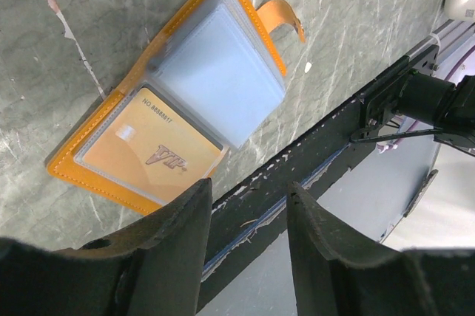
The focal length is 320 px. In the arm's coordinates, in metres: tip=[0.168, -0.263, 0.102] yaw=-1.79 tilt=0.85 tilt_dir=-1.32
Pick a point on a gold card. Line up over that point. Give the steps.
Gold card: at (150, 152)
Going straight down, the gripper lands at: (159, 128)
Error right in the image: about -0.008 m
Error up in the image: about -0.015 m
Image right, in the arm's axes = (cos(yaw), sin(yaw)) = (cos(-1.79), sin(-1.79)) = (-0.217, -0.976)
Image up, in the arm's axes = (-sin(yaw), cos(yaw)) = (0.976, -0.217)
Move = error right * image right + error up * image up = -0.008 * (-0.217, -0.976) + (-0.015) * (0.976, -0.217) = (-0.013, 0.011) m
New position = tip + move = (0.168, -0.263) + (-0.013, 0.011) = (0.155, -0.252) m
Length of the move = sqrt((-0.013)^2 + 0.011^2) = 0.017 m
Lined up before the move (within 0.02 m)? 0.017 < 0.02, so yes
